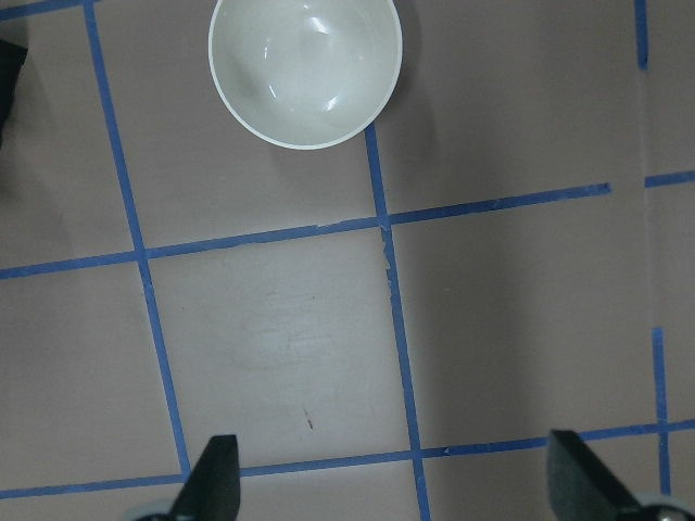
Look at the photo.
Could you check if the point at (433, 254) is closer to the camera than 40 inches?
Yep.
Range to the point at (556, 449) (inches)? Number only.
5.4
distance from camera to the point at (331, 55) (inches)? Number only.
17.8
The point at (421, 106) is how far from the point at (57, 439) (inches)? Number only.
19.8
How far from the point at (331, 55) is the point at (556, 449) (inches)? Number only.
15.8
Please determine how far apart the point at (111, 50) and the point at (433, 254) are. In inches, please. Number only.
13.9
Tell me the distance from the viewpoint to the point at (421, 106). In inches, please. Number only.
17.9
Depth reading at the point at (111, 50) (inches)? Number only.
18.2
